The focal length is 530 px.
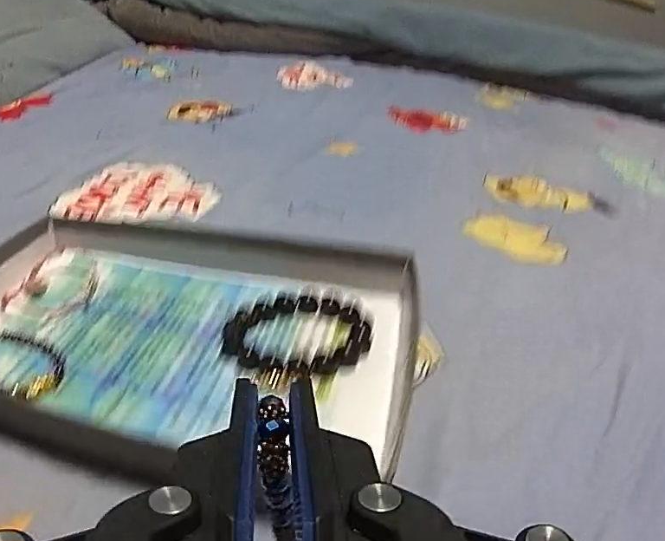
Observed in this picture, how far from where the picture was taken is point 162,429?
25.4 centimetres

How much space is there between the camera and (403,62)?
1143mm

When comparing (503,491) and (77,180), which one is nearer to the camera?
(503,491)

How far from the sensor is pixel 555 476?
23.9 centimetres

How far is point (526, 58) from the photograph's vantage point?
1.06 metres

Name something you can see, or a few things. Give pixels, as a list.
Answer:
- blue beaded bracelet (280, 480)

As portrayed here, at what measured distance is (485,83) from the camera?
1.10m

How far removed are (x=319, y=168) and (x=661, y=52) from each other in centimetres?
99.3

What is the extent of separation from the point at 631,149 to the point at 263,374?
771mm

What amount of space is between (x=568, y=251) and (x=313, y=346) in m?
0.27

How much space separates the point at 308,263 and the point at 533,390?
6.82 inches

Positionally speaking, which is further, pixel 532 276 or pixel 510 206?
pixel 510 206

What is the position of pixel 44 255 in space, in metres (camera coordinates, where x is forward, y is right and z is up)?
(0.385, -0.231, 0.012)

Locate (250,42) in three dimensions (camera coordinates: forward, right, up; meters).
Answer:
(1.156, -0.181, 0.531)

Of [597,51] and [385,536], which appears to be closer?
[385,536]

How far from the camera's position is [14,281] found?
0.35m

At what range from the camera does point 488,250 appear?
444mm

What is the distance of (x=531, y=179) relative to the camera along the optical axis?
609 millimetres
